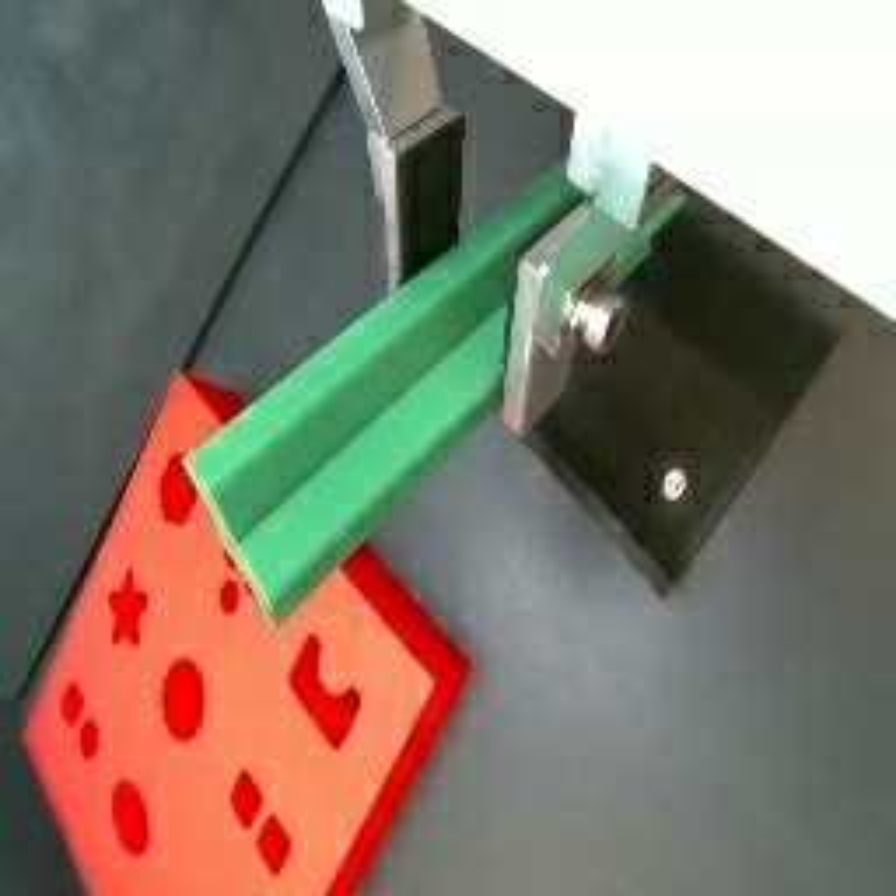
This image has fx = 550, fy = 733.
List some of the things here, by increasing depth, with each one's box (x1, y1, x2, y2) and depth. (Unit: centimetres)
black metal plate: [532, 196, 836, 592]; 25.3 cm
red shape sorting board: [24, 374, 469, 896]; 32.0 cm

